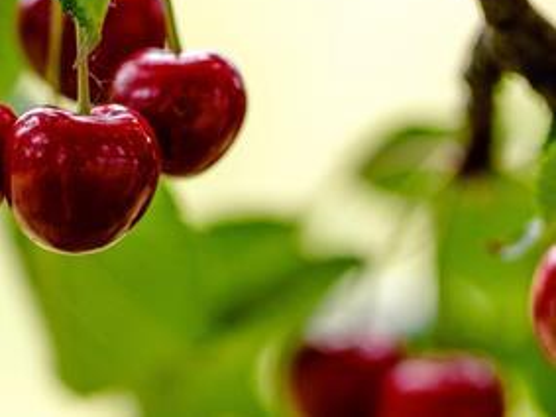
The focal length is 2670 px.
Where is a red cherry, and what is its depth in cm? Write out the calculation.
Position in the image: (81, 176)
Opposite edges: (12, 205), (156, 142)
Size in pixels = √((156 − 12)² + (205 − 142)²) = 157 px
Real size ≈ 2.3 cm
Distance from the camera = focal length × real size / size in pixels = 2670 × 2.3 / 157 = 39.1 cm
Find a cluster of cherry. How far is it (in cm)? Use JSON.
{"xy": [59, 142], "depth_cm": 39.1}
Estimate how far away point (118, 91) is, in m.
0.421
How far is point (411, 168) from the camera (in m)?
0.601
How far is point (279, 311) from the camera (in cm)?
57.4
